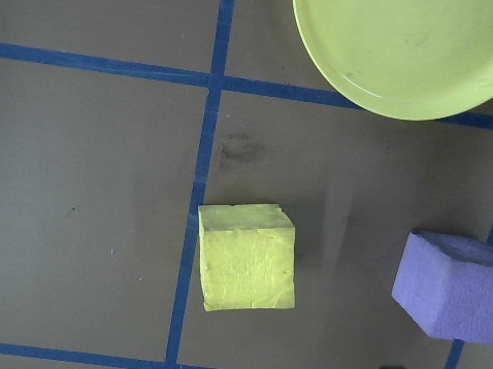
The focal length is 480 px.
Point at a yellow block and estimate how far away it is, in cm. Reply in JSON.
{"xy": [244, 257], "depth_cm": 31.7}
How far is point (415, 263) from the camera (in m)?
0.36
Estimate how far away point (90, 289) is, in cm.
38.7
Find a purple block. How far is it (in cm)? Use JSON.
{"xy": [465, 286], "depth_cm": 31.9}
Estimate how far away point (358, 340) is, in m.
0.40
